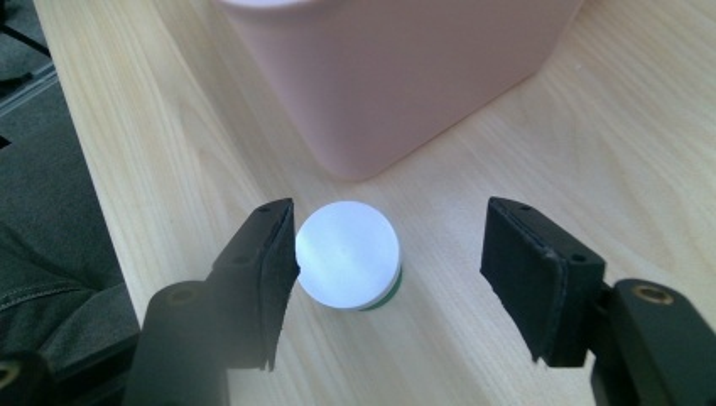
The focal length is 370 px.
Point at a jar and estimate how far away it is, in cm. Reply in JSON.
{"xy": [350, 252], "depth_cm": 13.6}
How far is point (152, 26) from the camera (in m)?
0.27
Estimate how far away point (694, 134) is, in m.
0.18
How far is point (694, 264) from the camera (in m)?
0.17
